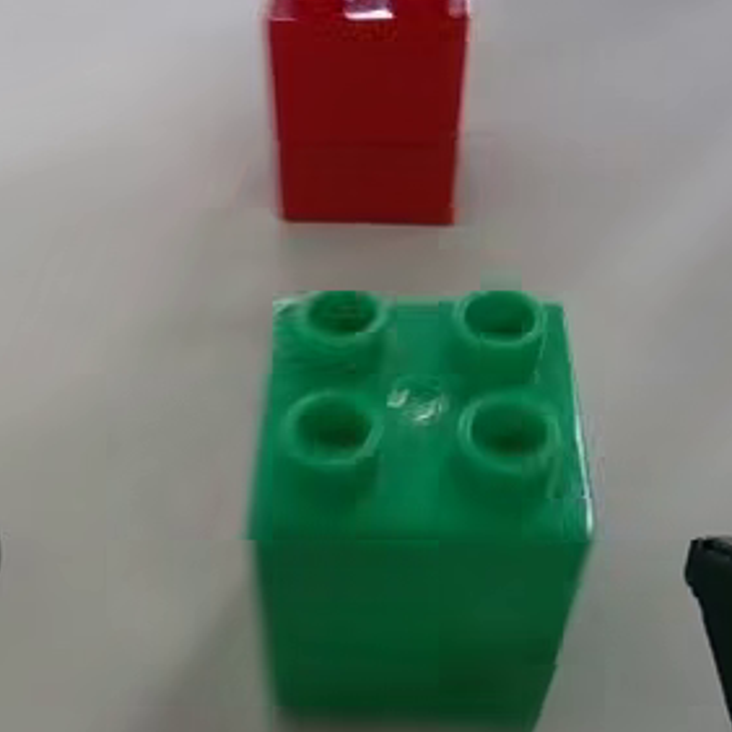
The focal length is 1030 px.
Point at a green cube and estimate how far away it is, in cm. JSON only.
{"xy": [419, 504], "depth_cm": 9.6}
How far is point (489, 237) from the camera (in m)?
0.18
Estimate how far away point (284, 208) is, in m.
0.19
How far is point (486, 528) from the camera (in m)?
0.09
